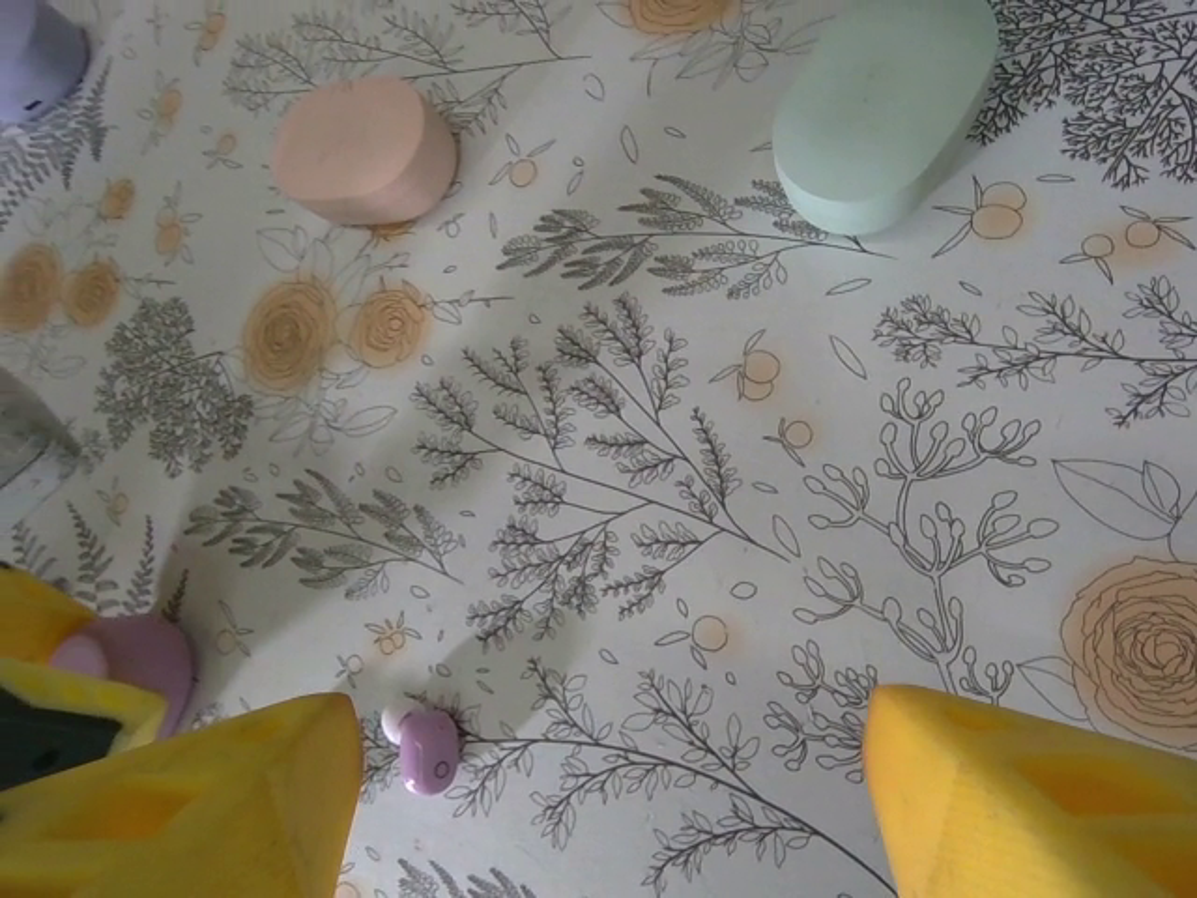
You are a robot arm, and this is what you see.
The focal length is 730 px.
If a pan meant to centre the mint case at (885, 109) went the right way but far too far, which edge of the view would the mint case at (885, 109) drift toward, left or right?
=> left
To set a sponge in the same half of the image as the part of the lilac case at (34, 45), should the robot put it in the right or left half?
=> left
